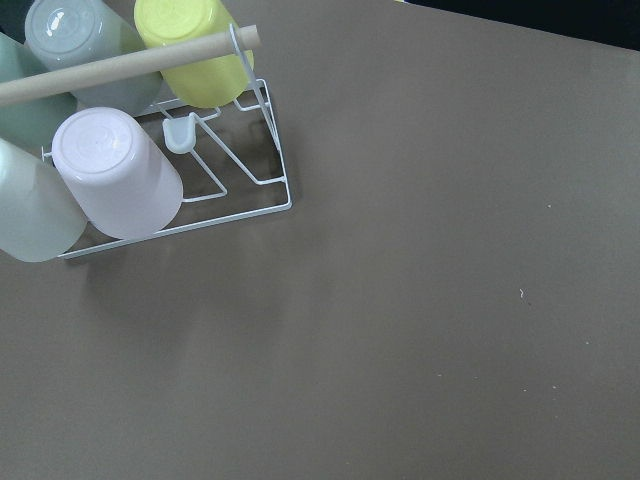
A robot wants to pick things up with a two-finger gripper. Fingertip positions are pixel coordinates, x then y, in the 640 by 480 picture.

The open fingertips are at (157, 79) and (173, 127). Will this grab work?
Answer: No

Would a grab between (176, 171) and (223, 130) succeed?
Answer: Yes

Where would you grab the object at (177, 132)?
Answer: [[178, 106], [228, 181]]

